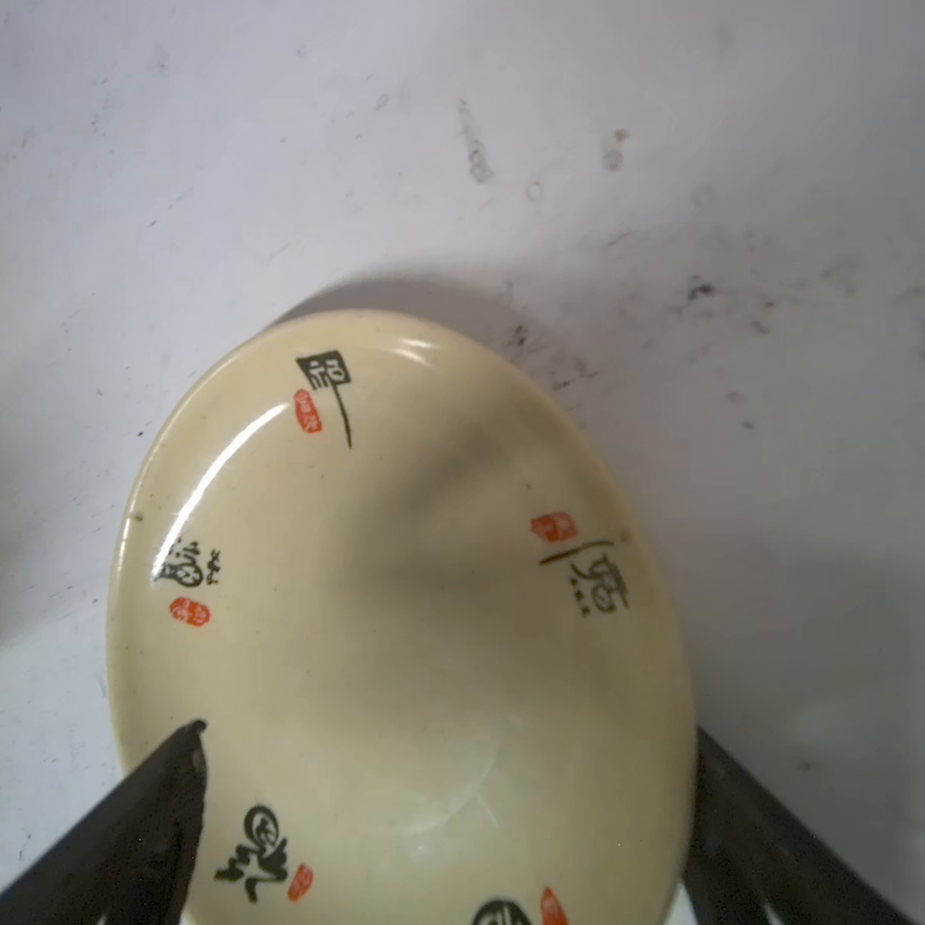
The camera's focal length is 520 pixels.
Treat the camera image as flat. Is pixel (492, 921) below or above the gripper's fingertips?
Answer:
Pixel (492, 921) appears below the gripper's fingertips in the camera image.
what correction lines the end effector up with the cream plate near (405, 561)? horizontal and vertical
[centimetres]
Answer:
Jog 0.8 cm left and 1.6 cm up.
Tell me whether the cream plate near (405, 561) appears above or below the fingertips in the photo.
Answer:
The cream plate near (405, 561) appears above the fingertips in the photo.
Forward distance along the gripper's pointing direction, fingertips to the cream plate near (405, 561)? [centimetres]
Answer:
That'd be 3.2 cm.
